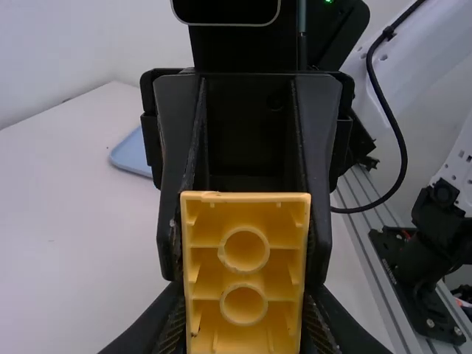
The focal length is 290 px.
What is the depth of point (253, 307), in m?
0.078
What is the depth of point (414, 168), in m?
0.920
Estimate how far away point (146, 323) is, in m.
0.061
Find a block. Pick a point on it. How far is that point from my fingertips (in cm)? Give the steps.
Where the fingertips would meet: at (243, 284), depth ≈ 9.5 cm
Block: at (245, 273), depth ≈ 7.5 cm
Forward = object depth − fingertip depth = 7.5 − 9.5 = -2.0 cm
Right of the fingertips ≈ 0.0 cm
Down from the fingertips ≈ -1.0 cm
Straight-line distance = √(forward² + right² + down²) = √((-2.0)² + 0.0² + (-1.0)²) = 2.2 cm
